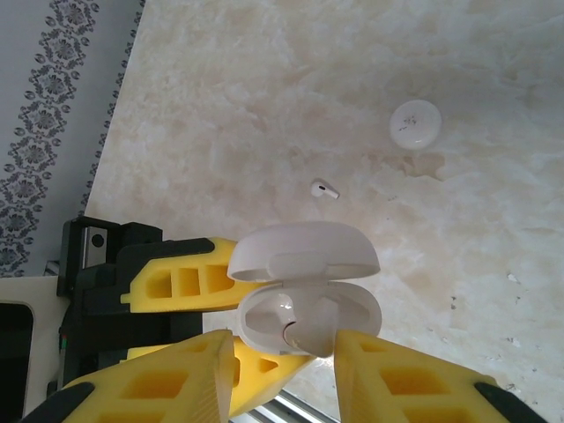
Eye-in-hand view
Q: Is the camera closer to the surface at (322, 256) than to the round white disc at (414, 122)? Return a boolean.
A: True
Q: From where this photo was taken, how far away is the surface at (136, 55)? No need to be exact.
A: Roughly 0.58 meters.
Q: How far is the charging case at (352, 304) from me, looking through this camera? No need to be exact.
A: It's 0.10 meters away.
Q: I need to know which is nearer the camera, the surface at (394, 252) or the table at (265, 106).
A: I'd say the surface at (394, 252).
Q: Work out how far the charging case at (352, 304) is from the round white disc at (414, 122). No need to be exact.
A: They're about 0.28 meters apart.
Q: the surface at (497, 29) vs the surface at (202, 90), which is further away
A: The farther one is the surface at (202, 90).
Q: The surface at (440, 355): less than 0.4 meters from camera? Return a boolean.
A: True
Q: Let me check the distance from the surface at (322, 256) to the table at (265, 106). No need to be exact.
A: Estimated: 0.38 meters.
